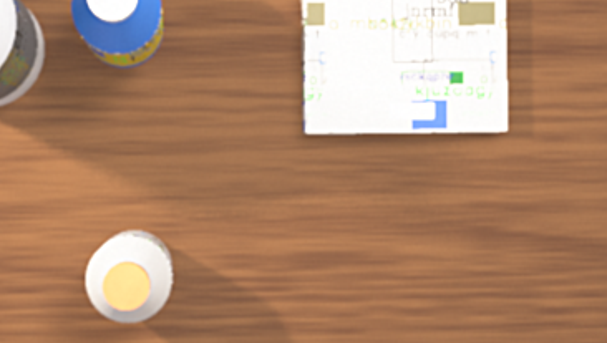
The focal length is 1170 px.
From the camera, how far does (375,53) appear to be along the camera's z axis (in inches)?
34.49

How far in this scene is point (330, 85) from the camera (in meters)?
0.872

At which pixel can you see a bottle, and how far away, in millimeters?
(118, 14), 714 millimeters

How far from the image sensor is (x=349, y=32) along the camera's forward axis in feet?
2.868

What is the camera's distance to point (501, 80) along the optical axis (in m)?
0.886

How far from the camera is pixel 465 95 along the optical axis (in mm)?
883

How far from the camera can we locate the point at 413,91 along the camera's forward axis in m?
0.879

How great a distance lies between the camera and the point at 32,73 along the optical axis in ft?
2.763

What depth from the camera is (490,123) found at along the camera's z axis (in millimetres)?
885
